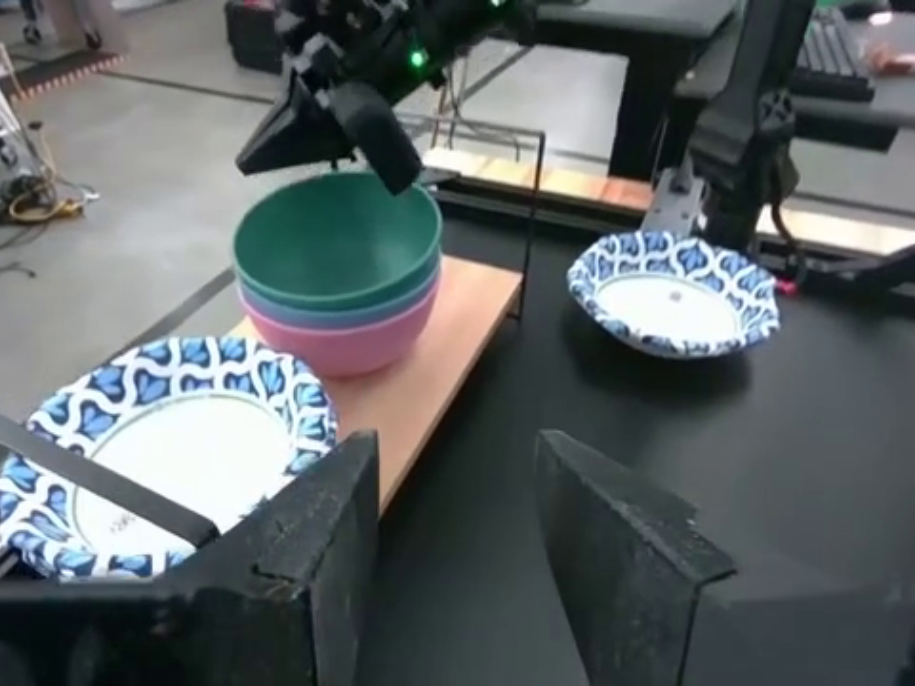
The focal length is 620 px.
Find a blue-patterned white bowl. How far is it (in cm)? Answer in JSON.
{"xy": [673, 292], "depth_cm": 61.4}
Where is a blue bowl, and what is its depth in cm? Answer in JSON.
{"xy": [288, 315], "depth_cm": 40.0}
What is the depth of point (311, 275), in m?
0.484
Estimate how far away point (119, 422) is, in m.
0.404
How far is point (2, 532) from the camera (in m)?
0.301
